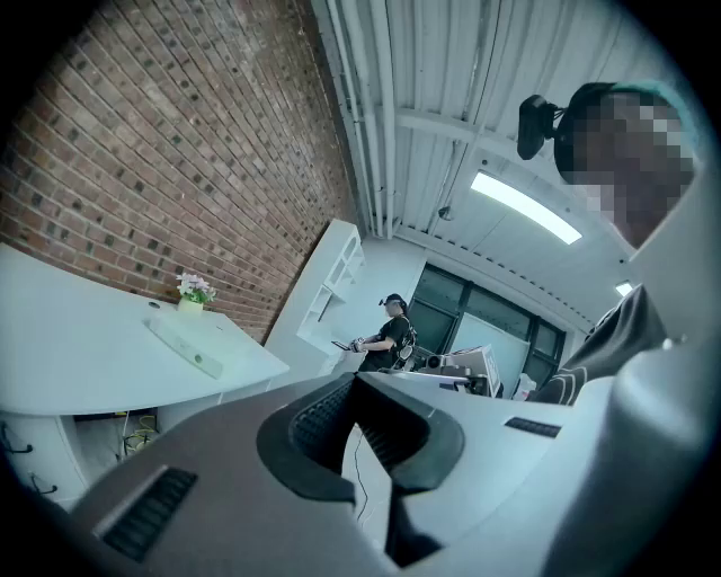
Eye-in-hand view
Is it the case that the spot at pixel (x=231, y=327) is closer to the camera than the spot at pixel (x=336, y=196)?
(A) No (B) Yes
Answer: B
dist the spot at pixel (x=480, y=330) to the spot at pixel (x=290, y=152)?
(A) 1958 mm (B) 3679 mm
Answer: B
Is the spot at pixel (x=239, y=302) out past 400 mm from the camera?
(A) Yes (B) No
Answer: A
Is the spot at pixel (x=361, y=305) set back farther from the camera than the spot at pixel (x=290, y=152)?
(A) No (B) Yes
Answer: B
